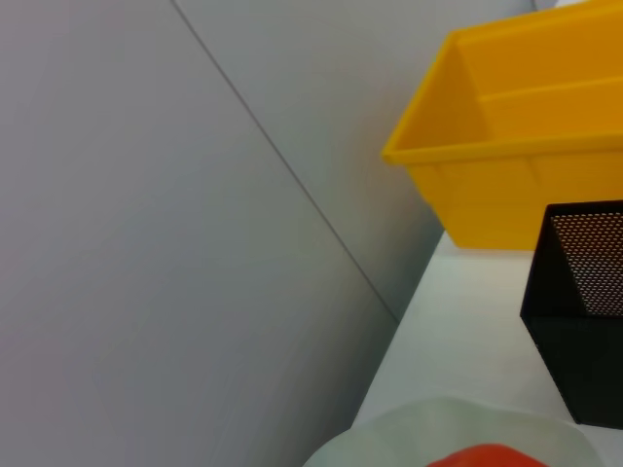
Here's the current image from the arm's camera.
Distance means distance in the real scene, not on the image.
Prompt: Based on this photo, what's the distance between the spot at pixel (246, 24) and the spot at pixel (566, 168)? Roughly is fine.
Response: 8 in or so.

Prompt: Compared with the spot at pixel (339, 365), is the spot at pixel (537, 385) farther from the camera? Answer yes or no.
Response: No

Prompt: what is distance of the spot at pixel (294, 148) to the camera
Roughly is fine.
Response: Around 16 in.

